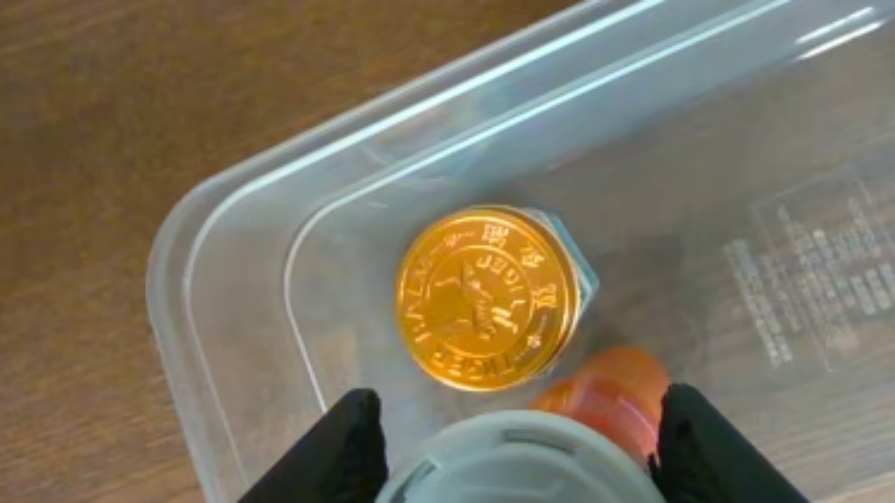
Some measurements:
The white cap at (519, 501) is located 16mm from the end effector's fingertips.
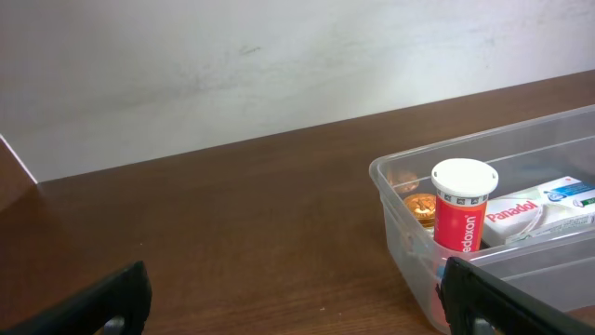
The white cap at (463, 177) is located 127mm from the end effector's fingertips.
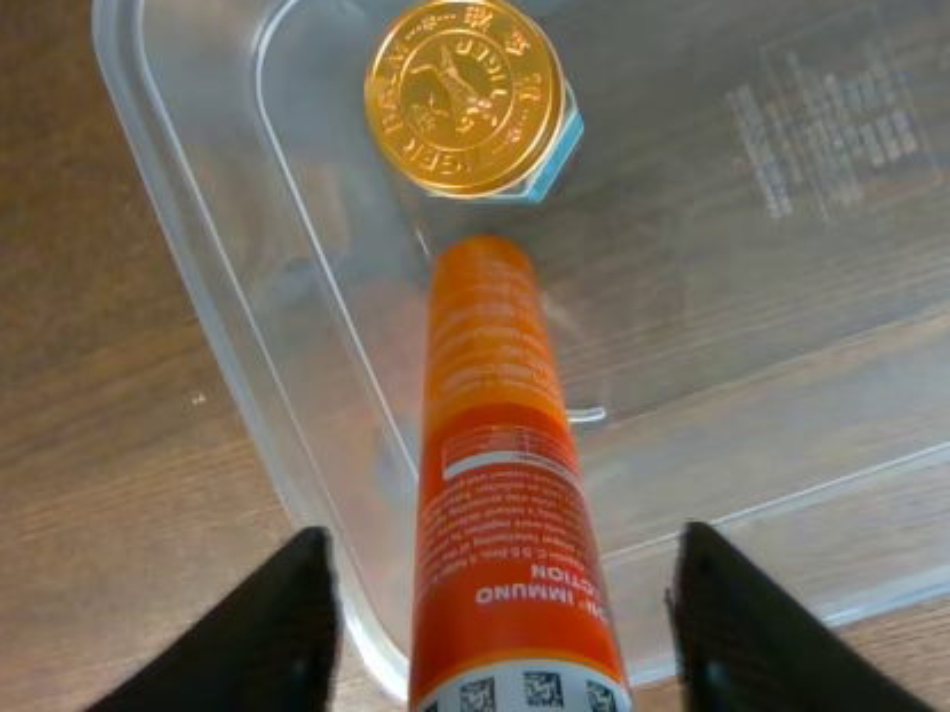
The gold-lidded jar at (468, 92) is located 90mm from the end effector's fingertips.
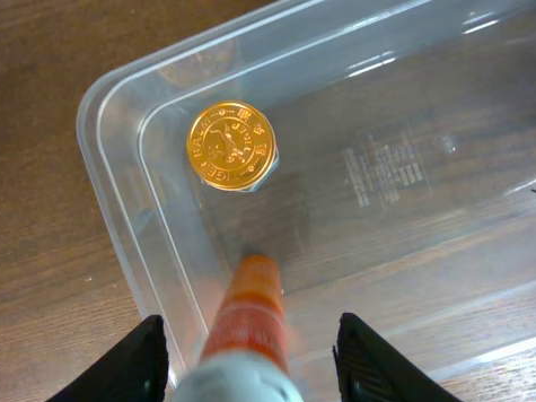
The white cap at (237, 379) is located 16mm from the end effector's fingertips.
